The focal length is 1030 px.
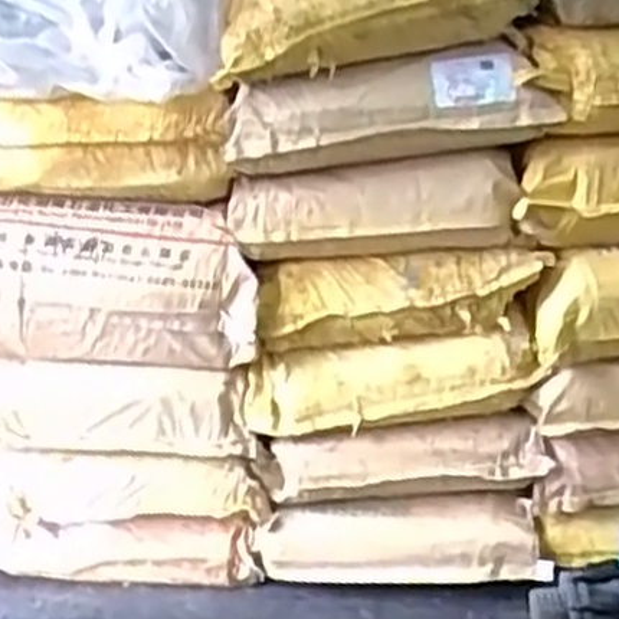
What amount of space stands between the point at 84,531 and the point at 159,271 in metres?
0.408

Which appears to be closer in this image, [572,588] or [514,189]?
[572,588]

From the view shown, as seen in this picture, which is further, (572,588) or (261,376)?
(261,376)

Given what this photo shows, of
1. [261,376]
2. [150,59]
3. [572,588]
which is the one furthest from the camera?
[261,376]

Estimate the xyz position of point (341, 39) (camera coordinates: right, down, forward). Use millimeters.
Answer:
(39, -329, 1234)

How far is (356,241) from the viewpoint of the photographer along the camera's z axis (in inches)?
53.40

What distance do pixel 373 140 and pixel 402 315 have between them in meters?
0.257

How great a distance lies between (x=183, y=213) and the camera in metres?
1.397

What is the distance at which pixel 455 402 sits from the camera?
1.431 meters

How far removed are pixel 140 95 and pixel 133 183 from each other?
13.1 centimetres

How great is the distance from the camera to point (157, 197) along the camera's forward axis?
54.59 inches

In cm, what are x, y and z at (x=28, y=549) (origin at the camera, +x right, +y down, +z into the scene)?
(-40.8, 34.6, 151.6)

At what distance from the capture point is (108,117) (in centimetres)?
129.4

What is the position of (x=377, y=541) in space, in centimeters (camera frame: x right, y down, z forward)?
(9.8, 33.1, 149.1)

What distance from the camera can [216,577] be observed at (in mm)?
1533

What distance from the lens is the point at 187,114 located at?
1.296m

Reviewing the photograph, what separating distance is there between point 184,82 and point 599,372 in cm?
67.2

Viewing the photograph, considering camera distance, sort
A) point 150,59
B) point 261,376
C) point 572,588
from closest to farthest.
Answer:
point 572,588
point 150,59
point 261,376

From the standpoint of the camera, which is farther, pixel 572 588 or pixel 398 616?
pixel 398 616

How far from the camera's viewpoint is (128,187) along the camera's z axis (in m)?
1.374

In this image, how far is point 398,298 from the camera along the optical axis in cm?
140.8

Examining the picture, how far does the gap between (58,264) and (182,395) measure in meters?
0.249

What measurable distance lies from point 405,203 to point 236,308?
276 millimetres
